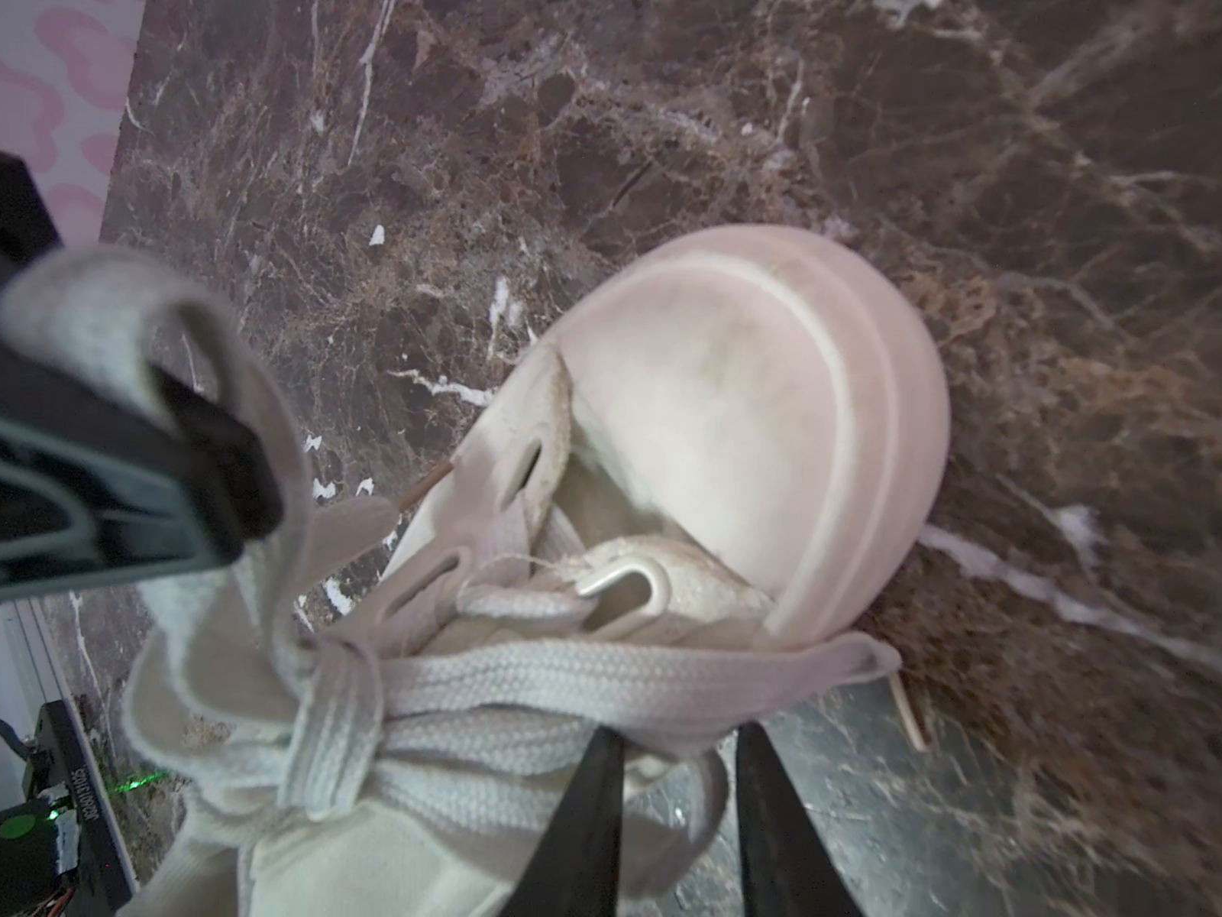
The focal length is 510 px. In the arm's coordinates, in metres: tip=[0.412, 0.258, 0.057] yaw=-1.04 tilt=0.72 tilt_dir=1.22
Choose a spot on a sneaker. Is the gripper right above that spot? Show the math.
Sneaker: pixel (657, 539)
Spot straight below the gripper: (672, 754)
Error right in the picture ≈ 0.001 m
Error up in the picture ≈ 0.037 m
Picture right, in the arm's axes = (cos(yaw), sin(yaw)) = (cos(-1.04), sin(-1.04)) = (0.506, -0.862)
Picture up, in the arm's axes = (-sin(yaw), cos(yaw)) = (0.862, 0.506)
Move = error right × picture right + error up × picture up = 0.001 × (0.506, -0.862) + 0.037 × (0.862, 0.506) = (0.032, 0.018) m
Target = tip + move = (0.412, 0.258) + (0.032, 0.018) = (0.444, 0.276) m
Length of the move = √(0.032² + 0.018²) = 0.037 m
Lined up (within 0.02 m)? 0.037 ≥ 0.02, so no
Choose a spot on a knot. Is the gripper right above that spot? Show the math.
Knot: pixel (341, 711)
Spot straight below the gripper: (672, 754)
Error right in the picture ≈ -0.045 m
Error up in the picture ≈ 0.011 m
Picture right, in the arm's axes = (cos(yaw), sin(yaw)) = (cos(-1.04), sin(-1.04)) = (0.506, -0.862)
Picture up, in the arm's axes = (-sin(yaw), cos(yaw)) = (0.862, 0.506)
Move = error right × picture right + error up × picture up = -0.045 × (0.506, -0.862) + 0.011 × (0.862, 0.506) = (-0.013, 0.044) m
Target = tip + move = (0.412, 0.258) + (-0.013, 0.044) = (0.399, 0.302) m
Length of the move = √((-0.013)² + 0.044²) = 0.046 m
Lined up (within 0.02 m)? 0.046 ≥ 0.02, so no
